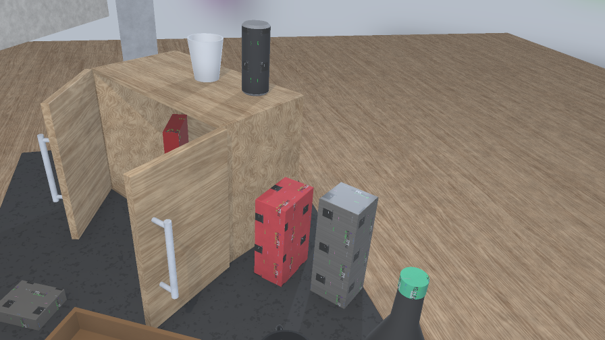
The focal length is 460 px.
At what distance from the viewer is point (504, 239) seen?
2.144 m

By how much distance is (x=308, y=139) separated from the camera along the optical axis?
2.934m

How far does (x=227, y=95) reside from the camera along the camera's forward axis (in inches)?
35.02

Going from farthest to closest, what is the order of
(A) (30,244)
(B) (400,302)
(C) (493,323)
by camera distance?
1. (C) (493,323)
2. (A) (30,244)
3. (B) (400,302)

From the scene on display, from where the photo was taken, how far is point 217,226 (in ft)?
2.707

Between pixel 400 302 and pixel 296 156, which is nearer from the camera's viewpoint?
pixel 400 302

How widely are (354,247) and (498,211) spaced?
1.828 m

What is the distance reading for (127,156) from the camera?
111.7 cm

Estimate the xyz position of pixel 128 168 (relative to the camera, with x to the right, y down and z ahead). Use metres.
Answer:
(-0.426, -0.004, 1.133)

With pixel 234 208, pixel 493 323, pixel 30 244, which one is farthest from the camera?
pixel 493 323

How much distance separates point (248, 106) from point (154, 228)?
288 millimetres

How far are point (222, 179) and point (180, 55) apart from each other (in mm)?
440

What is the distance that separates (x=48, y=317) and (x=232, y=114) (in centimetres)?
45.8

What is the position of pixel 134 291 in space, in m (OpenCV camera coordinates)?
(-0.304, 0.221, 0.838)

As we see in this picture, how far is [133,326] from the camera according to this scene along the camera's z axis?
2.359ft

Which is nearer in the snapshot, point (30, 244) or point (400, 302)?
point (400, 302)

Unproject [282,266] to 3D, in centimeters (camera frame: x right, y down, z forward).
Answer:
(-3.6, 17.6, 84.6)

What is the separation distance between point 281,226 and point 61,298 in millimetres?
398

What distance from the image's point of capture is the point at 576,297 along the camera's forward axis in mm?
1841

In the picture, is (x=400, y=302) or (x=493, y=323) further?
(x=493, y=323)

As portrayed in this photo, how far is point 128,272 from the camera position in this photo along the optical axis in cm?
87.9

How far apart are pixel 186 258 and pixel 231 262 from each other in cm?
16.0

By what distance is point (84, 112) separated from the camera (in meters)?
0.948
